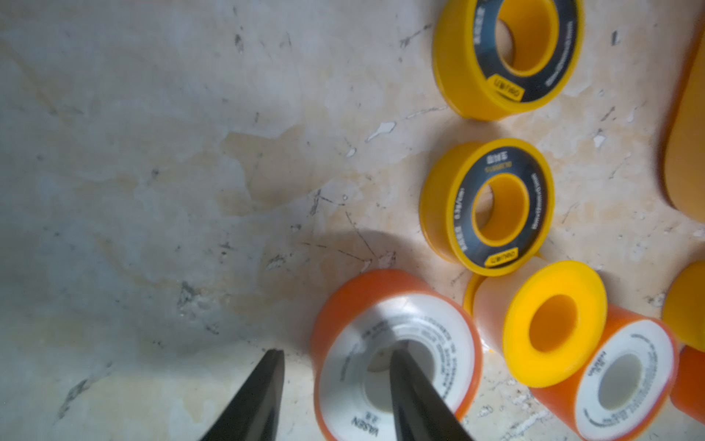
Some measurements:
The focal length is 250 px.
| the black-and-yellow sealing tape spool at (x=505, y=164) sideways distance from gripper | 6.9 centimetres right |
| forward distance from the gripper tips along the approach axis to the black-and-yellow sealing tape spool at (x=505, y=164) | 4.0 centimetres |
